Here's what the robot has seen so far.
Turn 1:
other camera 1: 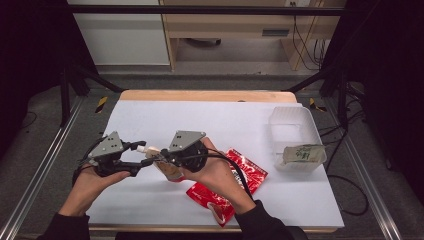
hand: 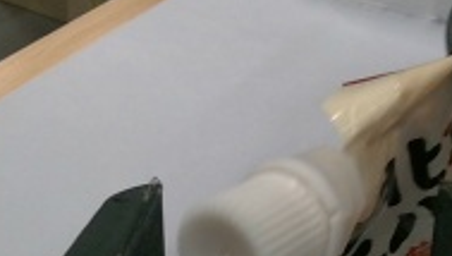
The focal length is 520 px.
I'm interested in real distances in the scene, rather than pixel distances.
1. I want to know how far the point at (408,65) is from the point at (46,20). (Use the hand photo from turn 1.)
Just about 67.4 in.
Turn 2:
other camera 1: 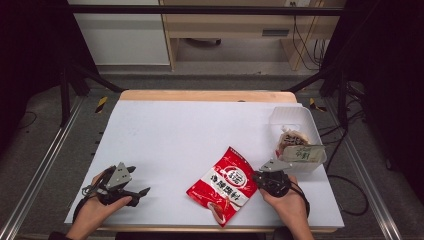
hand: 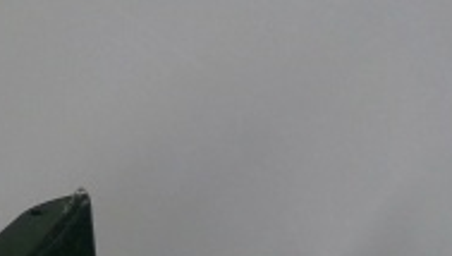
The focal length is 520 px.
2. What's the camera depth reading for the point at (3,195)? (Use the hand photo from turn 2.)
Somewhere near 7.1 in.
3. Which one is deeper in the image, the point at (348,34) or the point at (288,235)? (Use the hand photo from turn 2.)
Probably the point at (348,34).
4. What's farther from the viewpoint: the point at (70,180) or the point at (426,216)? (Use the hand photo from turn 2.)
It's the point at (70,180).
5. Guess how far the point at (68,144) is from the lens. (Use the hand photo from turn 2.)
Close to 7.4 in.
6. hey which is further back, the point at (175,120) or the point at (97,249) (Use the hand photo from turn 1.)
The point at (175,120), by depth.
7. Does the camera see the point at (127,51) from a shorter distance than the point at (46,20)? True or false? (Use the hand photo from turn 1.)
true
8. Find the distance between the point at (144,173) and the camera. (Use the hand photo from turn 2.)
Roughly 6.8 in from the viewpoint.
